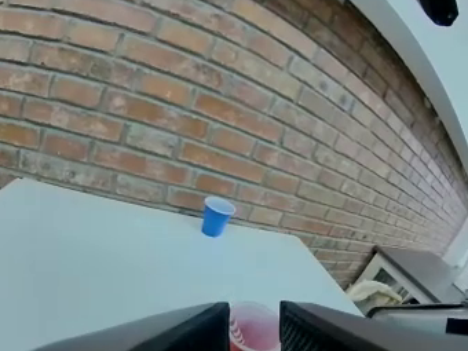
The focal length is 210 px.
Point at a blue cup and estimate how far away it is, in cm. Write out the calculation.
Pixel: (216, 216)
Opposite edges: (209, 236), (222, 198)
Size in the image = √((222 - 209)² + (236 - 198)²) = 40 px
Physical size ≈ 9.9 cm
Distance = focal length · physical size / size in the image = 210 · 9.9 / 40 = 52.0 cm
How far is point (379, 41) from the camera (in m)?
0.52
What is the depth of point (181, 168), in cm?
49.7
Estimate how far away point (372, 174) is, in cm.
77.6
